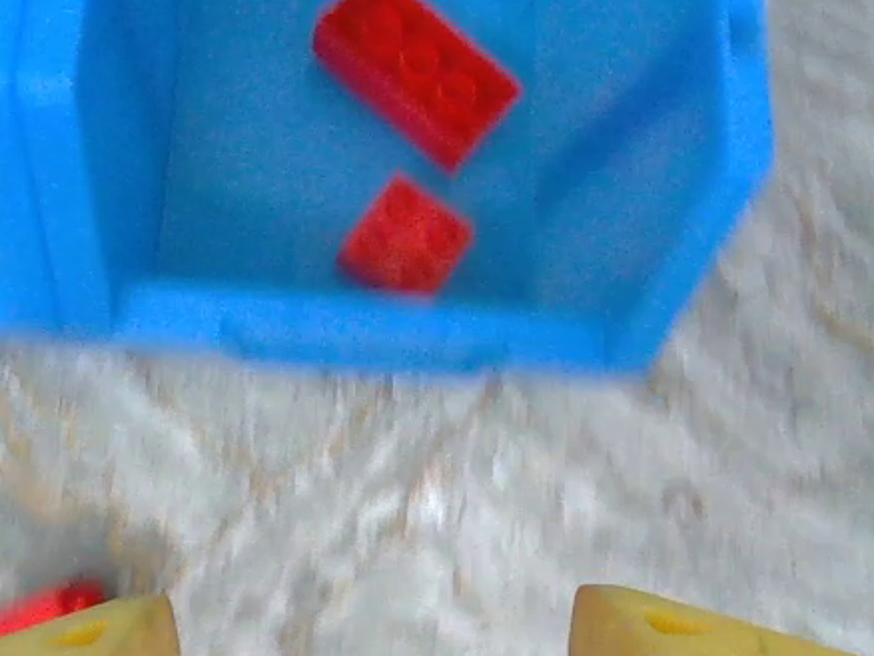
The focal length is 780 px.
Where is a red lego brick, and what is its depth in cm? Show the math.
Position in the image: (380, 38)
Edges: (337, 2), (488, 132)
Apparent span = √((488 − 337)² + (132 − 2)²) = 199 px
Actual span ≈ 6.5 cm
Distance from the camera = focal length × actual span ÷ apparent span = 780 × 6.5 ÷ 199 = 25.5 cm
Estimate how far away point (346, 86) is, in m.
0.27
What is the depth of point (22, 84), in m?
0.14
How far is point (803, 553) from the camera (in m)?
0.27
